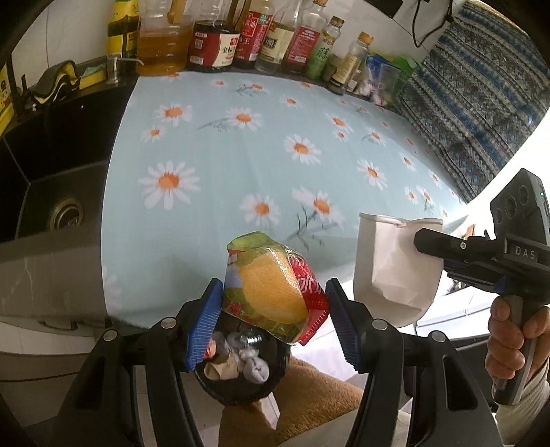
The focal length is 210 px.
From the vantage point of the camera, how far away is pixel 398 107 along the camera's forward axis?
0.653 metres

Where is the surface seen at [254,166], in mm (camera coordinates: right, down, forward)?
(-26, -74, 243)

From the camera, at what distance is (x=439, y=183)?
17.80 inches

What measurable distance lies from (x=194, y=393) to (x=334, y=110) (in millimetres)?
1115

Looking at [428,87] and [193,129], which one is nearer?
[193,129]

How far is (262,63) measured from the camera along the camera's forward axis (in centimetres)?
37.8

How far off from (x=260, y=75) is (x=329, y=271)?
438 mm

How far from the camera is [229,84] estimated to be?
1.081 feet

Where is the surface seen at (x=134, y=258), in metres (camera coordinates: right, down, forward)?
(-0.122, 0.024, 0.153)

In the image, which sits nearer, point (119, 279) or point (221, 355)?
point (119, 279)

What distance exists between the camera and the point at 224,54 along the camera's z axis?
1.010ft

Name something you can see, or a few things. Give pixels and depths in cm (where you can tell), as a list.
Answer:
- dark sink (52, 193)
- tan fuzzy trouser leg (309, 395)
- bag (395, 265): 13.0 cm
- black trash bin (241, 371): 47.8 cm
- crumpled snack wrapper (275, 292): 10.7 cm
- daisy-print tabletop (241, 155): 24.6 cm

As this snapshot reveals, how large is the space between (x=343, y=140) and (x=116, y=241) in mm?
370

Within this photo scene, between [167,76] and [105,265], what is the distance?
1.226ft

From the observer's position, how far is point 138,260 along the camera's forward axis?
0.154m

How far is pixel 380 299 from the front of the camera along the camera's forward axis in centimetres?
12.5

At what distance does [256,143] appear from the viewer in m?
0.265

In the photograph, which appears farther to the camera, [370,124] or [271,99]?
[370,124]
